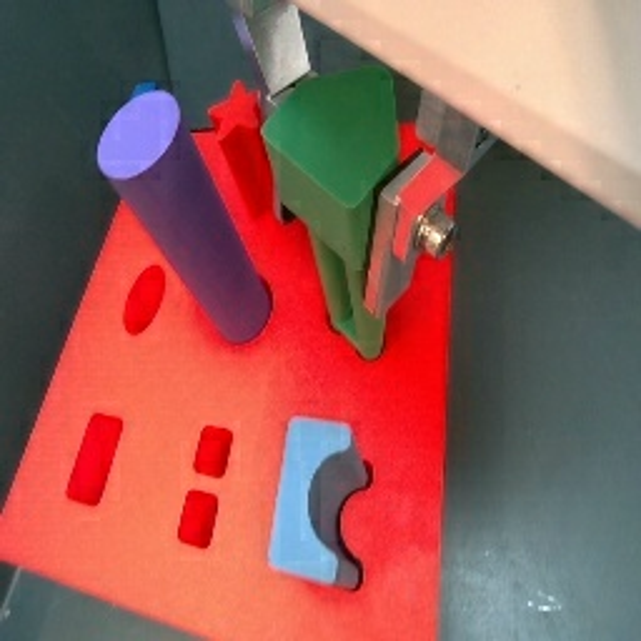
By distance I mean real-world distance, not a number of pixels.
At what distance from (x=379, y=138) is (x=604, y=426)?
0.614 feet

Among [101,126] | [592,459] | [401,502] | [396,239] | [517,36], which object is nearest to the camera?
[517,36]

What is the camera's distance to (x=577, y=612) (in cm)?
18.5

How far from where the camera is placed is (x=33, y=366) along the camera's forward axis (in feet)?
0.882

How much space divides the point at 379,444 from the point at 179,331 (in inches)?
5.01

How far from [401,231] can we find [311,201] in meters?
0.030

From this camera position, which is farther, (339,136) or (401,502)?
(401,502)

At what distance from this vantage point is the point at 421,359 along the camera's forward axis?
194mm

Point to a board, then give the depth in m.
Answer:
(148, 414), 0.217 m

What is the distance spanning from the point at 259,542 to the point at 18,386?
19.6 cm

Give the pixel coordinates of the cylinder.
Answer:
(196,221)

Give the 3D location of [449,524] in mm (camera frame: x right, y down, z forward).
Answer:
(73, 81, 210)

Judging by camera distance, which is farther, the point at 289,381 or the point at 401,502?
the point at 289,381

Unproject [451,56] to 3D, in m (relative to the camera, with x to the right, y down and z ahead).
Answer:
(0.024, -0.034, 0.067)

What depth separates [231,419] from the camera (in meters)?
0.205

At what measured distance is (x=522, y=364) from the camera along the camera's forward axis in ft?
0.759

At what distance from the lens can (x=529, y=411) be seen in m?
0.221

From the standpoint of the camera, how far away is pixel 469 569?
200mm

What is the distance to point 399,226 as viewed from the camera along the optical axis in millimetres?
108
